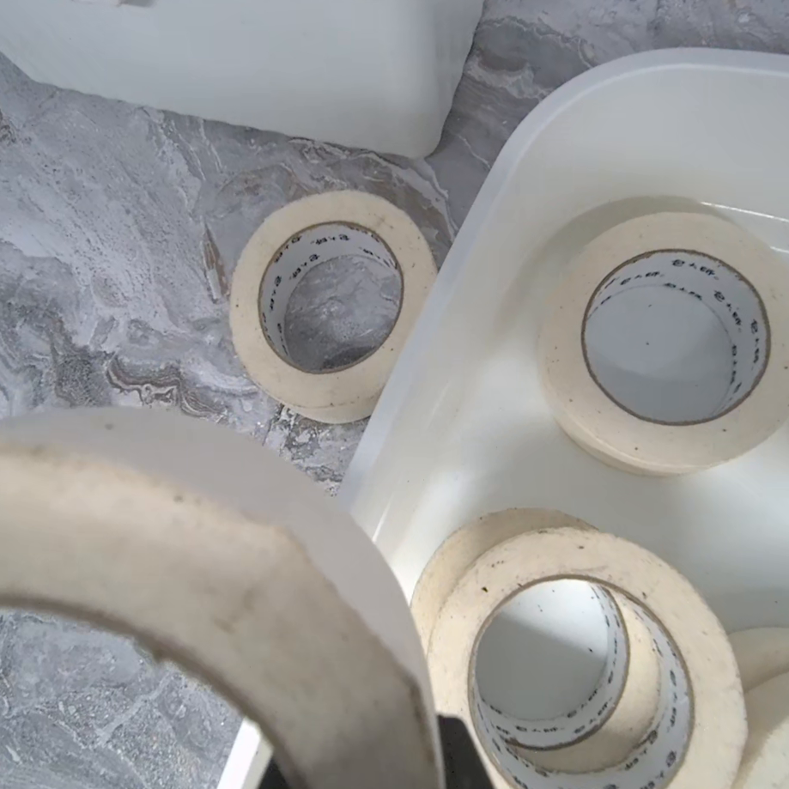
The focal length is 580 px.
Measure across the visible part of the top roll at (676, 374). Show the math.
True size ≈ 12.0 cm
Opposite edges: (676, 212), (676, 473)
Size in the image = 473 − 212 = 261 px
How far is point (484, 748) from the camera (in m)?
0.225
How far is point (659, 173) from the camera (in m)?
0.301
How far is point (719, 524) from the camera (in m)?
0.287
